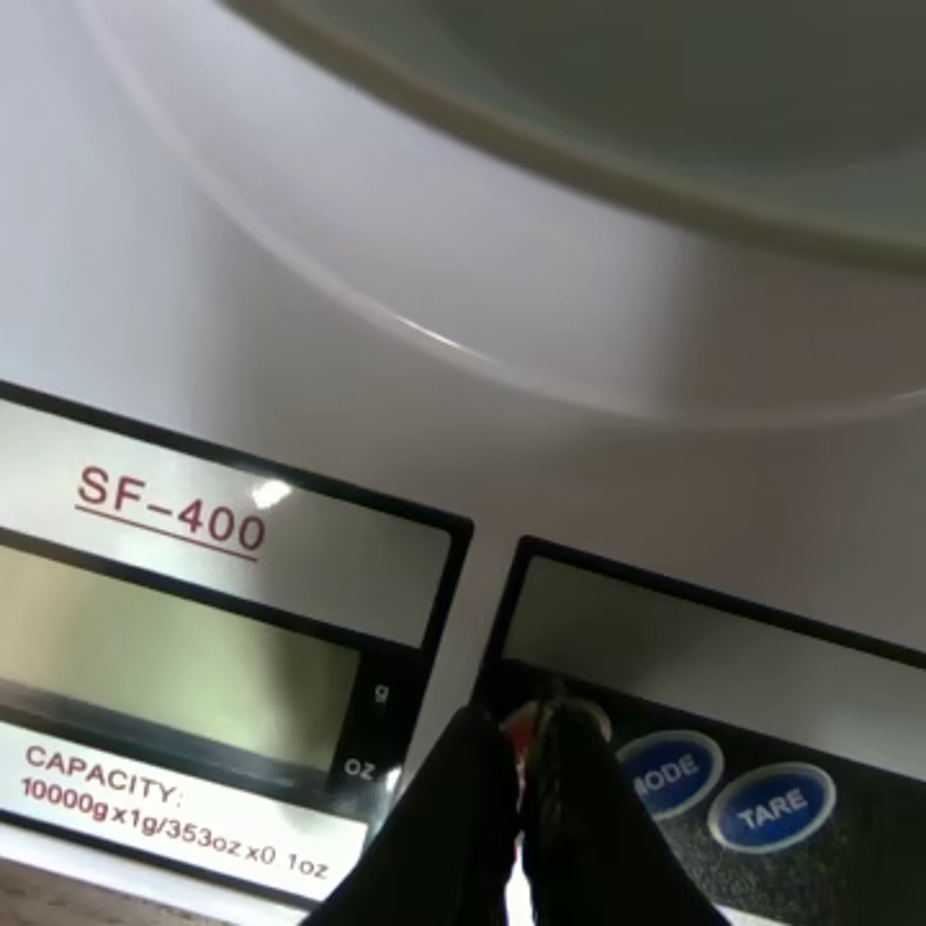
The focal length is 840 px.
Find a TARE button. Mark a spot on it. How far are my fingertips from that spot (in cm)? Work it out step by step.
Where the fingertips would meet: at (517, 759), depth: about 9.5 cm
TARE button: at (775, 816), depth: about 10.2 cm
Forward = object depth - fingertip depth = 10.2 - 9.5 = 0.7 cm
Right of the fingertips: about 3.1 cm
Down from the fingertips: about 1.0 cm
Straight-line distance = sqrt(forward^2 + right^2 + down^2) = sqrt(0.7^2 + 3.1^2 + 1.0^2) = 3.3 cm
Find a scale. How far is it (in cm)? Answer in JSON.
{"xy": [34, 338], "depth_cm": 9.4}
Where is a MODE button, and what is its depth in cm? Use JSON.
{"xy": [667, 775], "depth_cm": 10.1}
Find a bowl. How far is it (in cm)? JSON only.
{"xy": [855, 106], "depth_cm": 9.7}
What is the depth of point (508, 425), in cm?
9.4
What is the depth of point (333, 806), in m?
0.104
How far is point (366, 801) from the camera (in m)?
0.103
